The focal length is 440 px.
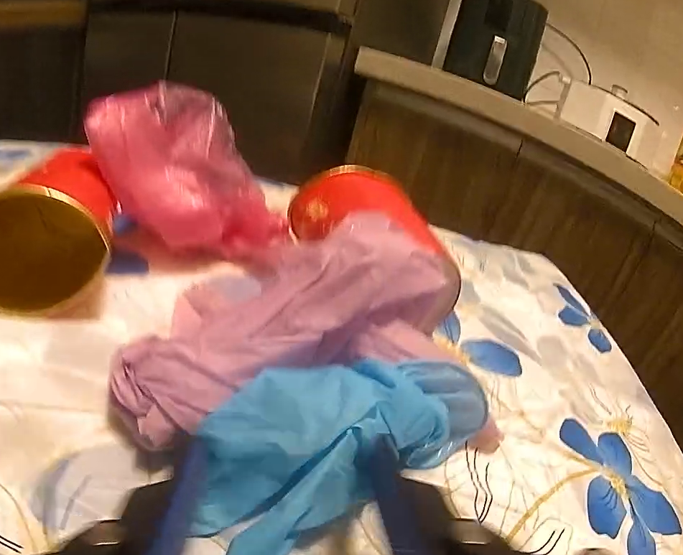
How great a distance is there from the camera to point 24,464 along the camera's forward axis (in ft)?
0.331

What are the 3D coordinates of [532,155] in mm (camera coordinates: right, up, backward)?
(348, 229, -736)

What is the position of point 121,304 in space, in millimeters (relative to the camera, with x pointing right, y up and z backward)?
(-97, -10, -179)

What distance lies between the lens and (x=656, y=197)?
0.641 m

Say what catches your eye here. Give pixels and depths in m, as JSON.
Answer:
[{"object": "blue glove", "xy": [311, 440], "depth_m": 0.109}, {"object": "lilac bag", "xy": [289, 318], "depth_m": 0.132}]

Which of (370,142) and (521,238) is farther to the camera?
(370,142)

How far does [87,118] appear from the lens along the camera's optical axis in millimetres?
172

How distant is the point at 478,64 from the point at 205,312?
1.005 metres

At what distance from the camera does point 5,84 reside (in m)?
0.833

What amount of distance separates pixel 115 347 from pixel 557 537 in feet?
0.628

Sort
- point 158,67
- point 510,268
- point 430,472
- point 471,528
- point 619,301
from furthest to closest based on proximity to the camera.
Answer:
point 158,67
point 619,301
point 510,268
point 430,472
point 471,528

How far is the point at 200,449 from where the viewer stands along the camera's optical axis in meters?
0.102

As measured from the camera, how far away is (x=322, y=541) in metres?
0.116

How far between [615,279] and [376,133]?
1.763 feet

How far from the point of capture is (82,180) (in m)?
0.168

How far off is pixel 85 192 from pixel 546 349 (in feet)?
1.008

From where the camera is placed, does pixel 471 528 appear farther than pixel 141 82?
No

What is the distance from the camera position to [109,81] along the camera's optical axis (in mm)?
900
